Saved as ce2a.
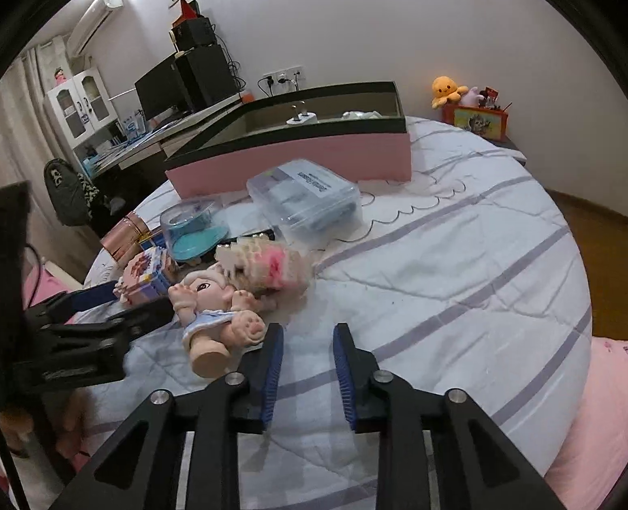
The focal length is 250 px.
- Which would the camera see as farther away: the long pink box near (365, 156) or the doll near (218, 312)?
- the long pink box
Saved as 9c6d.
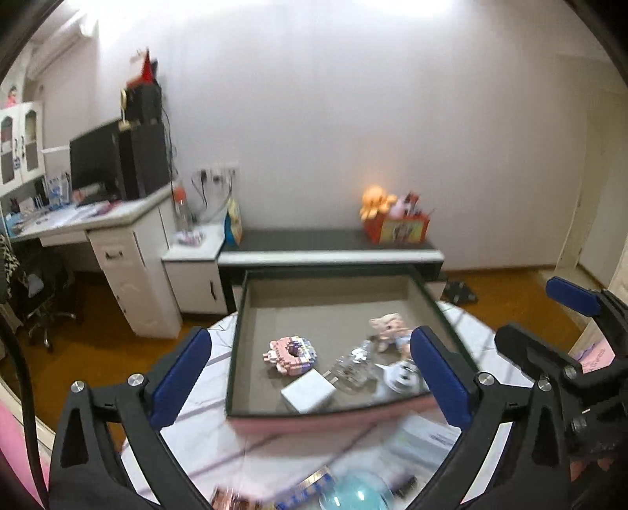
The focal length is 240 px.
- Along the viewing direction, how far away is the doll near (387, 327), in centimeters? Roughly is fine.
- 29 centimeters
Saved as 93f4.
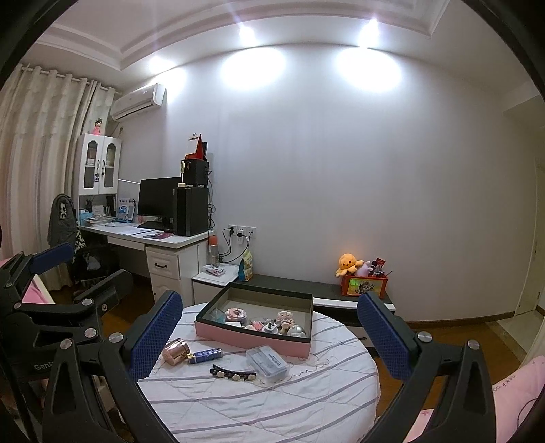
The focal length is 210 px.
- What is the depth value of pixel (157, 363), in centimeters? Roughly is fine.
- 33 centimeters
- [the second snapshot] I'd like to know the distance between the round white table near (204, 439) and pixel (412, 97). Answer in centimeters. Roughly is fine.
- 154 centimeters
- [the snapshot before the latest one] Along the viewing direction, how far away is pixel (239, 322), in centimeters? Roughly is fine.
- 29 centimeters
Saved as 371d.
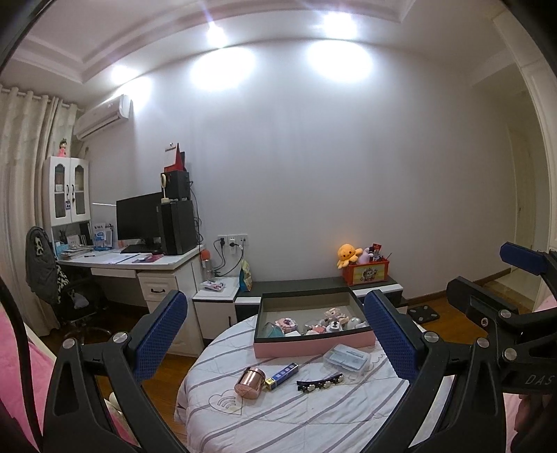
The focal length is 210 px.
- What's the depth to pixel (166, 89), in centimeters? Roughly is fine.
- 149 centimeters
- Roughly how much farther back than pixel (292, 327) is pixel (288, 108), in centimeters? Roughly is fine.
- 99 centimeters
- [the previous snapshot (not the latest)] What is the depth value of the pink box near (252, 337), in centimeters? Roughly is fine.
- 42 centimeters
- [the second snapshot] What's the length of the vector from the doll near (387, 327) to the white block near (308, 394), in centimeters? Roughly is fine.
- 13 centimeters
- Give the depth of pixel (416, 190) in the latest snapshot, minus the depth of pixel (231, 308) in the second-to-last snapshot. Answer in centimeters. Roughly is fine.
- 89 centimeters
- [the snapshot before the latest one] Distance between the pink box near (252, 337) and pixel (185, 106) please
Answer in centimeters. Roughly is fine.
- 206 centimeters
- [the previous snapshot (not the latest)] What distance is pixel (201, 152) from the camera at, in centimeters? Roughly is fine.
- 147 centimeters
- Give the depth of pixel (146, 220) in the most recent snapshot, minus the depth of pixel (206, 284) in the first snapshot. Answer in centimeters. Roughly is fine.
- 136 centimeters
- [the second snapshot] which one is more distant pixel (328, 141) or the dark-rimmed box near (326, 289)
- pixel (328, 141)
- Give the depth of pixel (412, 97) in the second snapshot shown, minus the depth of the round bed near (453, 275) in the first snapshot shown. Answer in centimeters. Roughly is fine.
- 91 centimeters
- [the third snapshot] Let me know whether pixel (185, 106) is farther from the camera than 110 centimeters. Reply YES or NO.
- YES
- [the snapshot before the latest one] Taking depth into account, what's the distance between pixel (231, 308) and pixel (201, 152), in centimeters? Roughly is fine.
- 128 centimeters
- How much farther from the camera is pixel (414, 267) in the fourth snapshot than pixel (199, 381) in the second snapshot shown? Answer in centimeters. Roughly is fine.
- 133 centimeters
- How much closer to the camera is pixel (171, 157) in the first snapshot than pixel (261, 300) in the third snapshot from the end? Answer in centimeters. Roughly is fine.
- 11 centimeters
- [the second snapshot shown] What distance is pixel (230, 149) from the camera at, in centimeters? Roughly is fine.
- 113 centimeters
